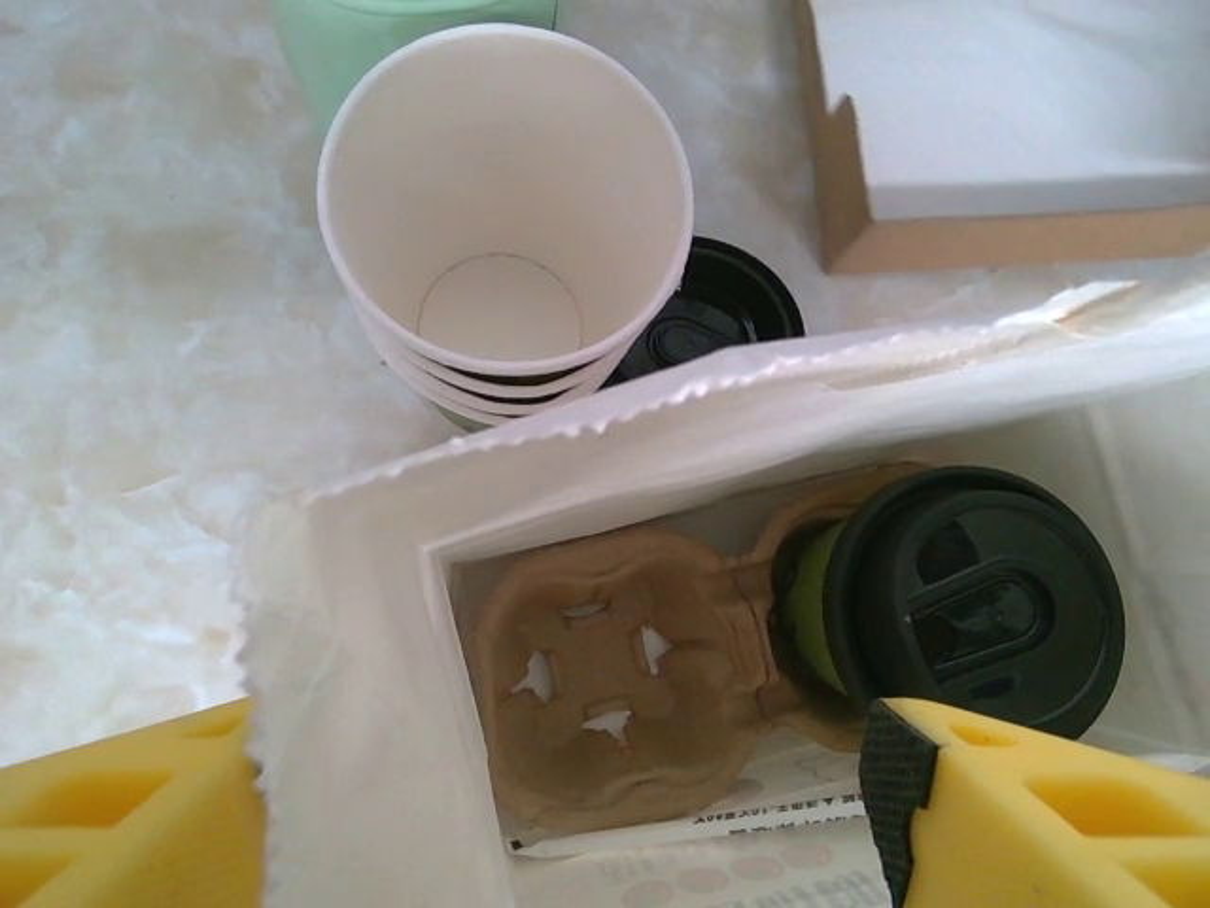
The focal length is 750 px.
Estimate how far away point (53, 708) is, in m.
0.28
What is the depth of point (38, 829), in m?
0.06
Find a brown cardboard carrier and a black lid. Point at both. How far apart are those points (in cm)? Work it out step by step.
Brown cardboard carrier: pixel (715, 695), depth ≈ 27.6 cm
Black lid: pixel (972, 596), depth ≈ 21.8 cm
Offset across the image ≈ 8.1 cm
Depth offset = 27.6 - 21.8 = 5.8 cm
Total distance = sqrt(offset across the image^2 + depth offset^2) = sqrt(8.1^2 + 5.8^2) = 10.0 cm
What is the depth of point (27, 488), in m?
0.29
